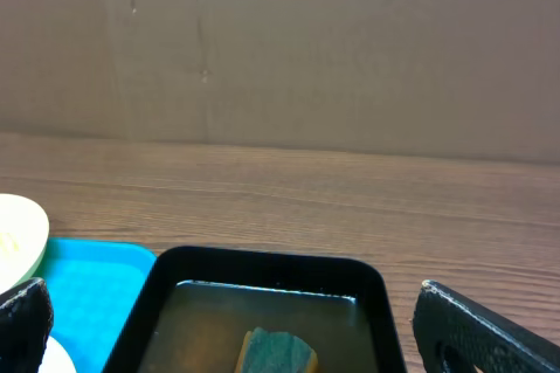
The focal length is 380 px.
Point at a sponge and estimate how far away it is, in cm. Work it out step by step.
Location: (278, 349)
Edges: (242, 350), (312, 350)
Size in the image = 312 - 242 = 70 px
Physical size ≈ 5.0 cm
Depth = focal length · physical size / size in the image = 380 · 5.0 / 70 = 27.1 cm
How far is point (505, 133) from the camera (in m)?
0.538
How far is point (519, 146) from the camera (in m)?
0.543
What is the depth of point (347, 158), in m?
0.574
